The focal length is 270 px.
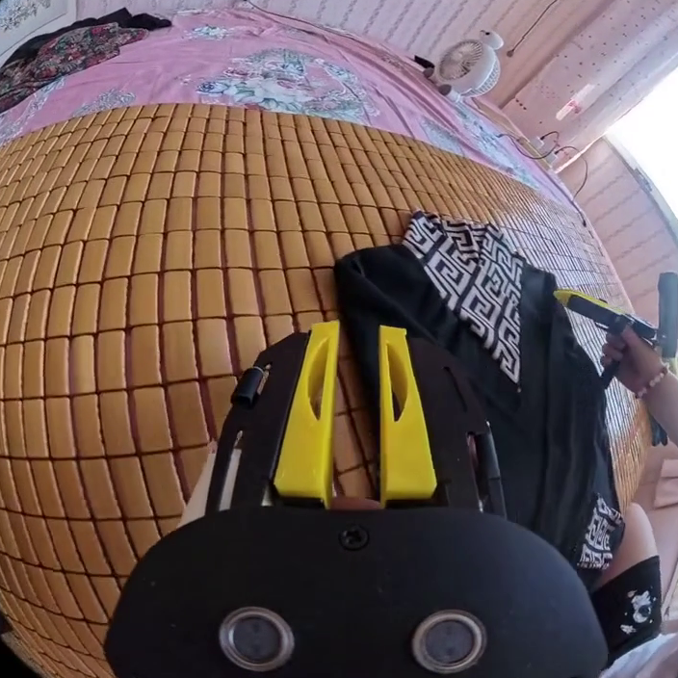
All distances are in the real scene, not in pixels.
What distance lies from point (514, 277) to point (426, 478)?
34.2cm

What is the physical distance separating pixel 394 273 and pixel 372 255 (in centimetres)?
2.5

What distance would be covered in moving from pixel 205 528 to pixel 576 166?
196.9cm

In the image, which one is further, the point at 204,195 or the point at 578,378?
the point at 578,378

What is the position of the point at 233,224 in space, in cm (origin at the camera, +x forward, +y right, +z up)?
(20.2, -8.7, 9.1)

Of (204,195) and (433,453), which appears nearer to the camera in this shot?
(433,453)

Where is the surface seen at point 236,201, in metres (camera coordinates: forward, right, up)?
(0.211, -0.092, 0.118)

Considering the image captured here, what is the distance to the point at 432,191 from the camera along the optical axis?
32.6 centimetres

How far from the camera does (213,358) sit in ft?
0.54

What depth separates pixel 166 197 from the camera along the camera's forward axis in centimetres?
18.8

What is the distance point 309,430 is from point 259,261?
15.9cm

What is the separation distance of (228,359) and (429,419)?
13.4 cm

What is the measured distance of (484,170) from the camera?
1.457 feet

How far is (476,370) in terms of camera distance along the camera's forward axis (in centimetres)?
23.1

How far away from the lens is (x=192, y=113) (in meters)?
0.23

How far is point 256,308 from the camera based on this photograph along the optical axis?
186mm

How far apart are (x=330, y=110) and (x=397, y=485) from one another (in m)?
0.48

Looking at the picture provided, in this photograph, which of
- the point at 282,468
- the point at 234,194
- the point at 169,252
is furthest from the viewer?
the point at 234,194

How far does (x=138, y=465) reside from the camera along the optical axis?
0.13 metres

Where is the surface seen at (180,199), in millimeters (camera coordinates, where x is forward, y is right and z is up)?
(192, -137, 115)

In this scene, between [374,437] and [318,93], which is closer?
[374,437]

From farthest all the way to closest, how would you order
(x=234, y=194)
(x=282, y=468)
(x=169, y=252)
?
(x=234, y=194) > (x=169, y=252) > (x=282, y=468)

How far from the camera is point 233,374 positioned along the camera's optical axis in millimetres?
166
